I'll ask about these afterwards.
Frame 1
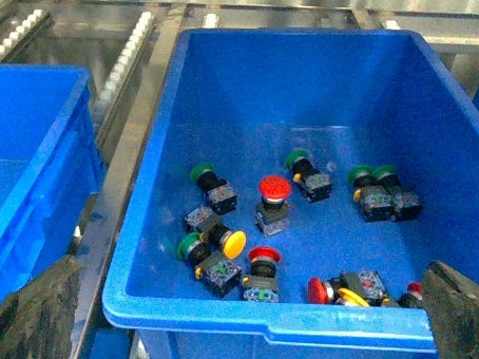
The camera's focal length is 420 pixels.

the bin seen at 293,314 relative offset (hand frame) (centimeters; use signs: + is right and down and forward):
5, 15, 12
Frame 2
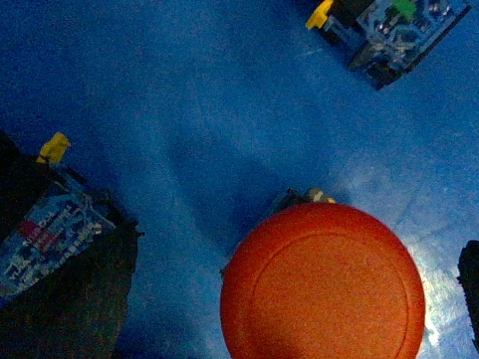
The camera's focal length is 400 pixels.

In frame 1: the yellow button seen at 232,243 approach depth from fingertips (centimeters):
32
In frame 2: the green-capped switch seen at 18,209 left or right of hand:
left
